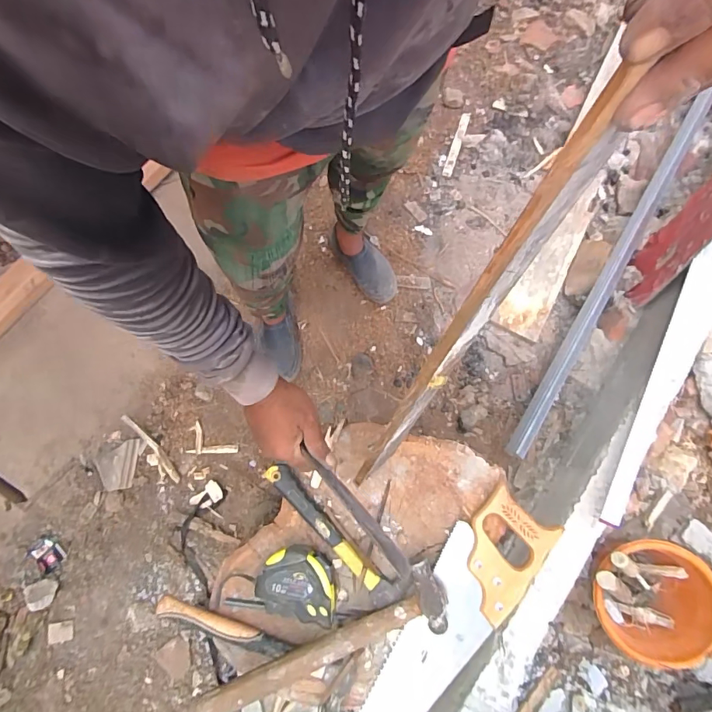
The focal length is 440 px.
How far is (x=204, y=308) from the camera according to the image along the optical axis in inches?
18.20

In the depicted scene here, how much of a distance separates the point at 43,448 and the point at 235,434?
22.30 inches

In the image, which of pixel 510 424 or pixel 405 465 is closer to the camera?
pixel 405 465

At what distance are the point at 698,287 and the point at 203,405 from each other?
1.30m

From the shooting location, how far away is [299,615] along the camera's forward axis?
1.884 feet

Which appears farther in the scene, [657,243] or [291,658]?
[657,243]

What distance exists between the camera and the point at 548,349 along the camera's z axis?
1248mm

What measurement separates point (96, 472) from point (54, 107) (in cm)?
126.4

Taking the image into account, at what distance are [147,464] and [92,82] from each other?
119.5 centimetres

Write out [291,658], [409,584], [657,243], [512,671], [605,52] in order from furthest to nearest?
[605,52] → [657,243] → [512,671] → [409,584] → [291,658]

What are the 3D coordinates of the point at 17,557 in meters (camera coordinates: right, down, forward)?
(-0.920, 0.548, 1.191)

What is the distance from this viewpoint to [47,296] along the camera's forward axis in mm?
1275

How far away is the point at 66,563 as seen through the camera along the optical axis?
119.0cm

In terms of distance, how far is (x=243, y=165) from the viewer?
0.54 m

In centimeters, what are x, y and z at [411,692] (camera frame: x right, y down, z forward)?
(7.6, 45.9, 59.7)

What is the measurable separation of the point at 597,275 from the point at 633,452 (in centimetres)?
53.3

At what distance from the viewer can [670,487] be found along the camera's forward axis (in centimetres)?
114.9

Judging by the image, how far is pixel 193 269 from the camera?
452 mm

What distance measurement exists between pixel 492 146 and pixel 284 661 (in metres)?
1.46

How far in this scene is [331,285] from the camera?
51.68 inches

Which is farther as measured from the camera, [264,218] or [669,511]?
[669,511]

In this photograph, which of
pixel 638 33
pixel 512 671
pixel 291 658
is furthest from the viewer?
pixel 512 671

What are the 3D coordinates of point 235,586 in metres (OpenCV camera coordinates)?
(-0.174, 0.334, 0.634)
